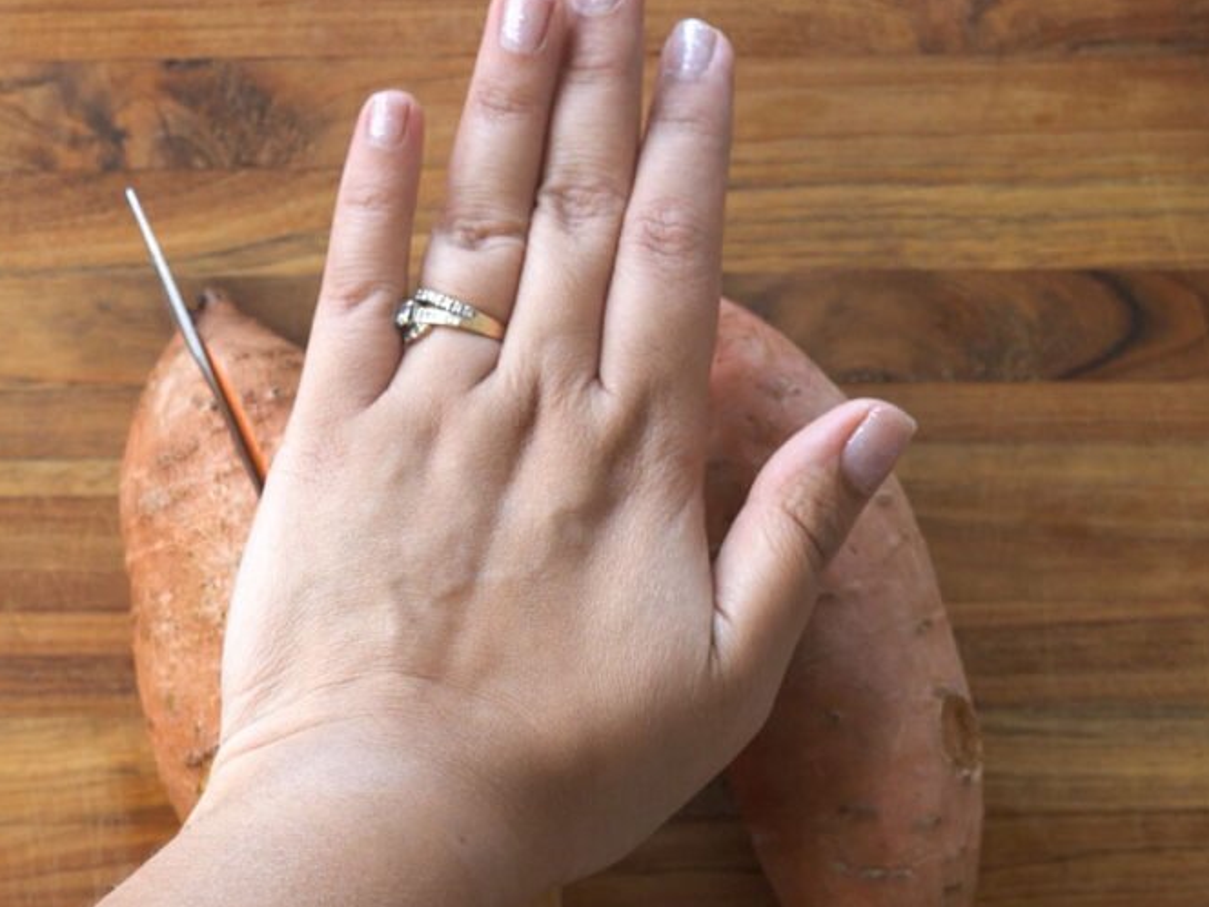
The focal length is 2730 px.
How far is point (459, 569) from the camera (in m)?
0.516
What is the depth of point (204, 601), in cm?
55.0
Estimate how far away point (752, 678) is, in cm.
51.8
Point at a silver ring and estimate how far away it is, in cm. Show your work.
Position in the image: (443, 317)
Endpoints: (397, 312), (505, 326)
Apparent size = √((505 - 397)² + (326 - 312)²) = 109 px
Physical size ≈ 2.2 cm
Distance from the camera = focal length × physical size / apparent size = 2730 × 2.2 / 109 = 55.1 cm
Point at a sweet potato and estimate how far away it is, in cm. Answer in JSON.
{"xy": [858, 740], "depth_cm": 54.8}
